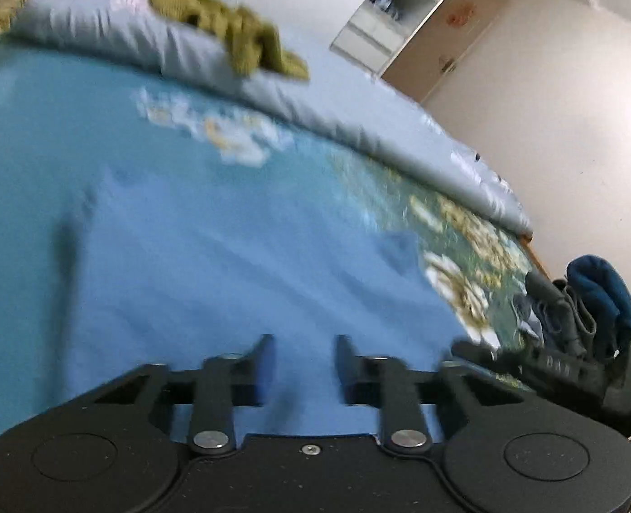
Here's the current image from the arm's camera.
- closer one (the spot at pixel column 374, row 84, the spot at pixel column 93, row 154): The spot at pixel column 93, row 154
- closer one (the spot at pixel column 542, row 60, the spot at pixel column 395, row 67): The spot at pixel column 542, row 60
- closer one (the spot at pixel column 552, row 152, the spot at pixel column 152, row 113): The spot at pixel column 152, row 113
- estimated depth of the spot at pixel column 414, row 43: 9.8 ft
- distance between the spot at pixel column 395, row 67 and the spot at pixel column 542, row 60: 5.3 ft
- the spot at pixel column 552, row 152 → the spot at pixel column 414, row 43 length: 6.5 ft
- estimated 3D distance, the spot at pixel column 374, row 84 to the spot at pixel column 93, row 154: 3.9 ft
